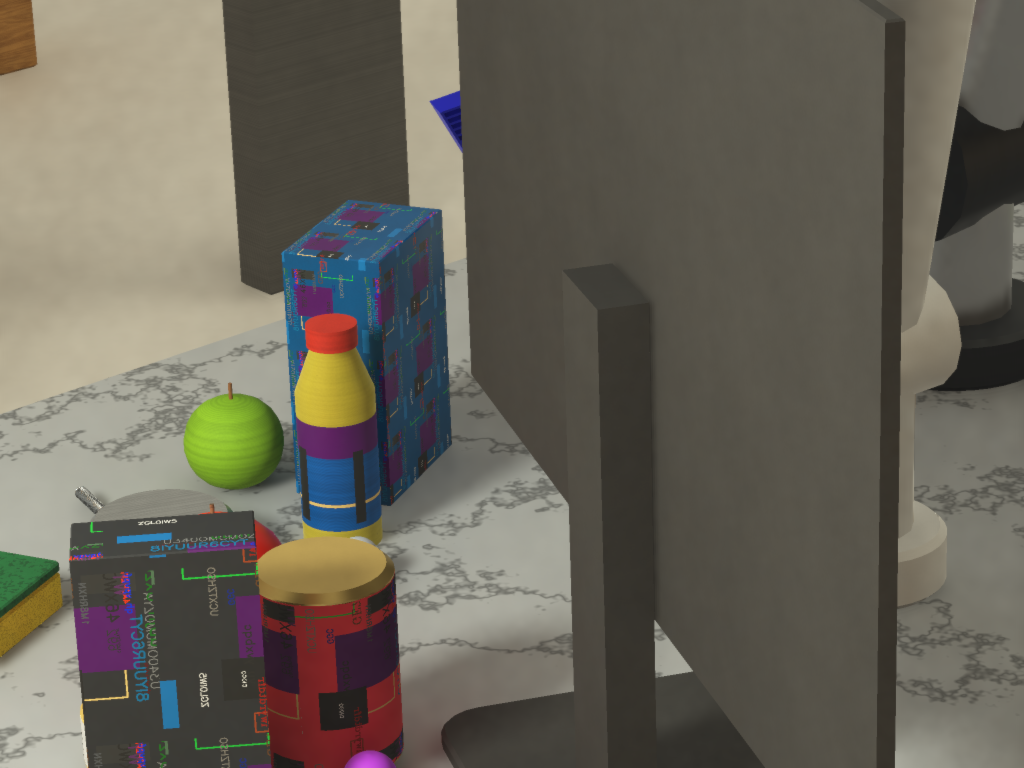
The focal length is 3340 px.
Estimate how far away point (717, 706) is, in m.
1.746
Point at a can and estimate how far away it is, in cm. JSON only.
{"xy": [330, 652], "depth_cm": 166.6}
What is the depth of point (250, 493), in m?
2.036
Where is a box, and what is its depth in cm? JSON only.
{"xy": [394, 324], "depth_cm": 198.4}
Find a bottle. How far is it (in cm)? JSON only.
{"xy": [337, 434], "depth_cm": 192.3}
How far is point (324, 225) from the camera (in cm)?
201.3
